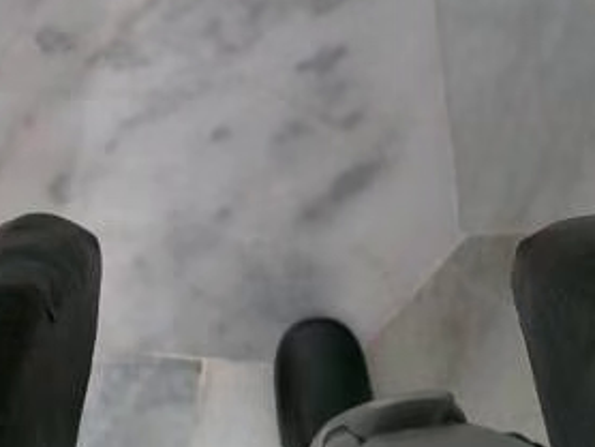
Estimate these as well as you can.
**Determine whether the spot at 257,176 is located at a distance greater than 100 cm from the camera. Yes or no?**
no

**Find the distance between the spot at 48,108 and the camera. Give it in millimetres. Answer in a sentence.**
The spot at 48,108 has a depth from the camera of 657 mm.

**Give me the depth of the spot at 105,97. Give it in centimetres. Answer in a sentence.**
The camera sees the spot at 105,97 at a depth of 65.8 cm.

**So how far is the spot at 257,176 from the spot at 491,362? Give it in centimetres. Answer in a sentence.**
The distance from the spot at 257,176 to the spot at 491,362 is 22.4 cm.

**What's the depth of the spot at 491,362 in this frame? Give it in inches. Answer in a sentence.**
The spot at 491,362 lies at roughly 26.1 in from the camera.

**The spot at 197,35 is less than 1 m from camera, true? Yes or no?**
yes

